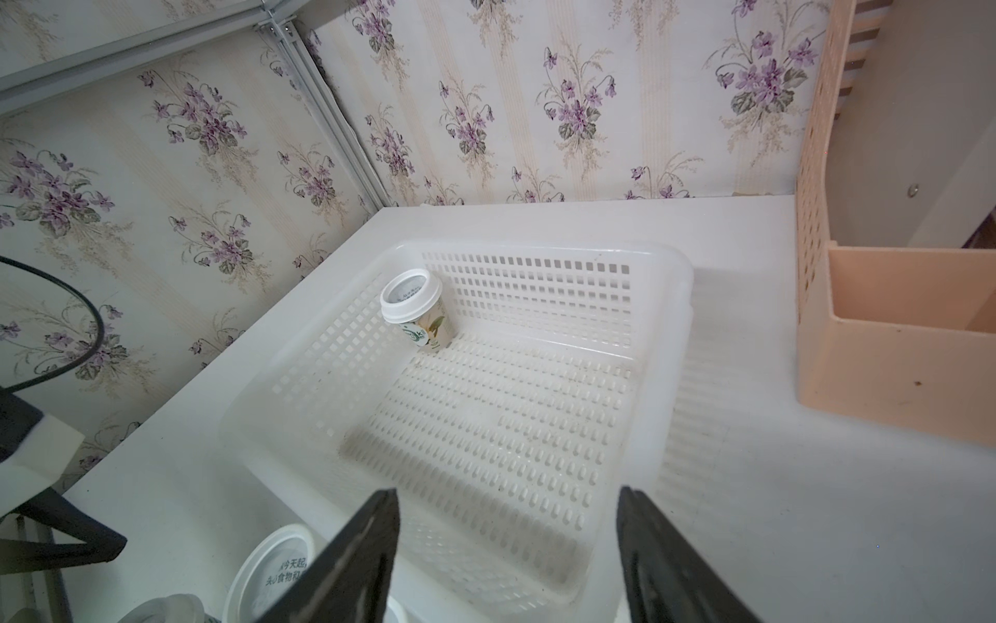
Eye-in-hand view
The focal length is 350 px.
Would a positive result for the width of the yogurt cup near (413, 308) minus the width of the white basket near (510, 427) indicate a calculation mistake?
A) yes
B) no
A
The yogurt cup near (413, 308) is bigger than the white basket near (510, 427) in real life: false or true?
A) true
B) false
B
